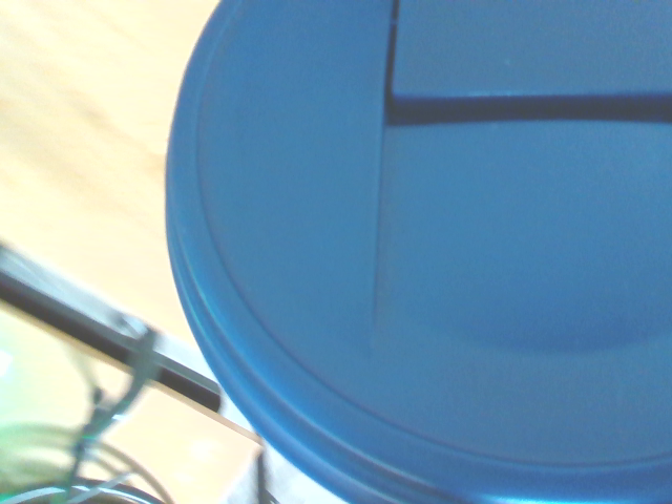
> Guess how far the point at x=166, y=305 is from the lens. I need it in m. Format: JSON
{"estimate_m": 0.40}
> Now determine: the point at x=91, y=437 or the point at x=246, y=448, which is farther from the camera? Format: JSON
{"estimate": "point at x=246, y=448"}
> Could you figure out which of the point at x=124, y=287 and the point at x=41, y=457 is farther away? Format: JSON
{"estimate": "point at x=41, y=457"}
